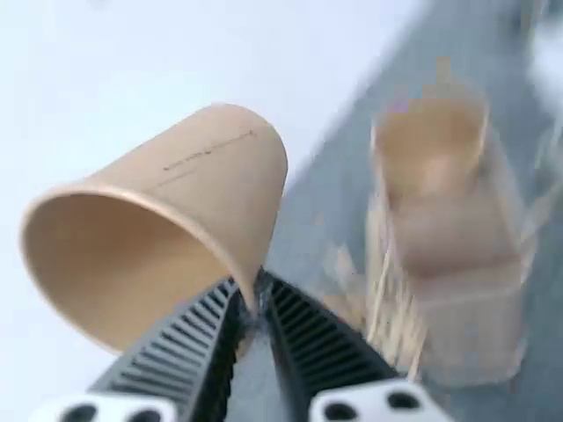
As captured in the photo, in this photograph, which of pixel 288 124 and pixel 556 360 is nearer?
pixel 556 360

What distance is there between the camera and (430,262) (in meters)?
0.368

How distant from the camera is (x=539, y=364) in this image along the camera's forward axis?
0.297 m

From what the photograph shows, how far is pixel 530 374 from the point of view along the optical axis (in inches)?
11.68

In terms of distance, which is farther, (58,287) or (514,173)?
(514,173)

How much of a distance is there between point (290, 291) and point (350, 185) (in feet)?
1.120

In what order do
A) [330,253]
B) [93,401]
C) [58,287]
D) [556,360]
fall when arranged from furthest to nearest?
1. [330,253]
2. [556,360]
3. [58,287]
4. [93,401]

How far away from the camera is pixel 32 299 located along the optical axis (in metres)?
0.489

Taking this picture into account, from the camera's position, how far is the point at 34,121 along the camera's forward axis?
1.381ft

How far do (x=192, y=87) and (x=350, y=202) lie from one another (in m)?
0.260

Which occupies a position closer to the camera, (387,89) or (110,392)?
(110,392)

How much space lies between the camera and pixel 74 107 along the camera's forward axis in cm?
44.1

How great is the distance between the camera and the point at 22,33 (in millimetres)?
386

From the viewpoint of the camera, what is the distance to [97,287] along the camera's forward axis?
14.9 cm

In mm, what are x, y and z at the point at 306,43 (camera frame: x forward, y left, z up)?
(611, -52, 249)

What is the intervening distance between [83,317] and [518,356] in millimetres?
312

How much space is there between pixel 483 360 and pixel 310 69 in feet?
1.374

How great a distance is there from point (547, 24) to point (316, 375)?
0.503m

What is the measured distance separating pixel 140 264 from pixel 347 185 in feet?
1.057

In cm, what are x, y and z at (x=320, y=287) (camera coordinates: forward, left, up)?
(40.6, -4.9, -8.2)

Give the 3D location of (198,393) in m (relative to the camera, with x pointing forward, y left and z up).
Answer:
(0.080, 0.015, -0.037)

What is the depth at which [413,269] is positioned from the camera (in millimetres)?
372

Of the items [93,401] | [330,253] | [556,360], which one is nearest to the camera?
[93,401]
